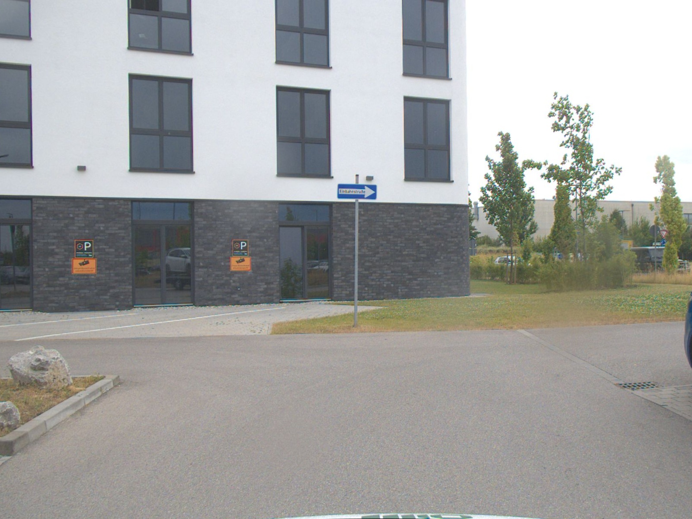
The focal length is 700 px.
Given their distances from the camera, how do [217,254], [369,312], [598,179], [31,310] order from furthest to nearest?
1. [598,179]
2. [217,254]
3. [31,310]
4. [369,312]

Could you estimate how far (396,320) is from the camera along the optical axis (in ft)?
51.2

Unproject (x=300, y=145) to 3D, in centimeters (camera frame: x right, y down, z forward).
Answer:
(-138, -329, 2128)

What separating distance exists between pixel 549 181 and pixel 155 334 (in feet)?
59.5

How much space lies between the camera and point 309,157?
21423 millimetres

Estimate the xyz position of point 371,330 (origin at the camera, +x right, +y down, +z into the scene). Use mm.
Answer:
(493, 1309, 13512)

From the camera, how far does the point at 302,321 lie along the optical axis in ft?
50.8

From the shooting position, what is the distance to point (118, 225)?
1923 centimetres

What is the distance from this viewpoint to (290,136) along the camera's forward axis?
21.3 metres

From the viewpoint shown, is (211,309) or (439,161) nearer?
(211,309)

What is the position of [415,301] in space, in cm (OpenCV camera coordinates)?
(205, 117, 2042)

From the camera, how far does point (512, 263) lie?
104 ft

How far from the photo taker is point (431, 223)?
22.3 meters

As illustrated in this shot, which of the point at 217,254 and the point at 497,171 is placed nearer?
the point at 217,254

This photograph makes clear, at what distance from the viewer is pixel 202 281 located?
20.0 m

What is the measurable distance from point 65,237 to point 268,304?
18.7 feet

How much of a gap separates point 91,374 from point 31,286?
1095 cm

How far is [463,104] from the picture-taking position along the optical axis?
22694 millimetres

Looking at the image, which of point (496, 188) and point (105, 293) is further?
point (496, 188)

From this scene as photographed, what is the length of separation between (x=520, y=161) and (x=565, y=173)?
661 centimetres

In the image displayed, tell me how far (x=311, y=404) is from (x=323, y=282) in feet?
47.8

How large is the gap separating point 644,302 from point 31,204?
1559cm

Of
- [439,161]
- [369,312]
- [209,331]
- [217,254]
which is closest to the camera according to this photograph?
[209,331]
